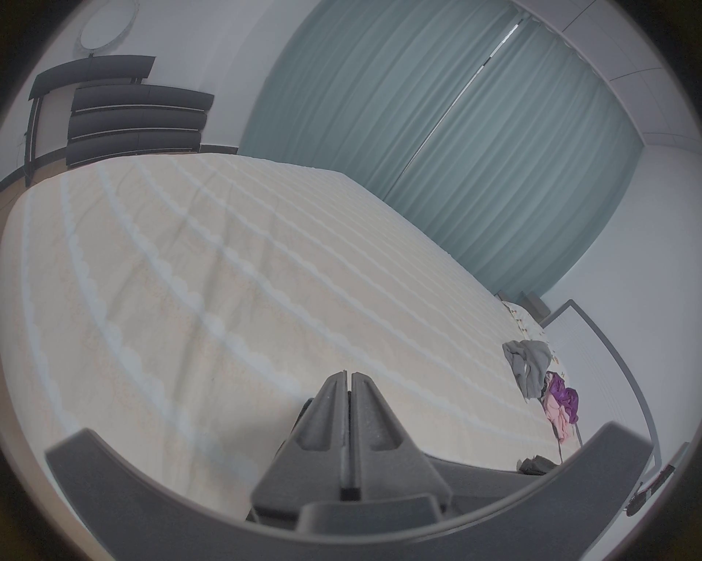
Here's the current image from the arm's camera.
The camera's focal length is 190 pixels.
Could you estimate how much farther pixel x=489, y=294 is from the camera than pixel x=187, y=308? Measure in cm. 92.1 centimetres.
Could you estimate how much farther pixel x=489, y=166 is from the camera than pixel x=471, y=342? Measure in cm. 66.1 centimetres.
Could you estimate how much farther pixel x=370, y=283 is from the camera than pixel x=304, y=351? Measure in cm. 15.7 centimetres.
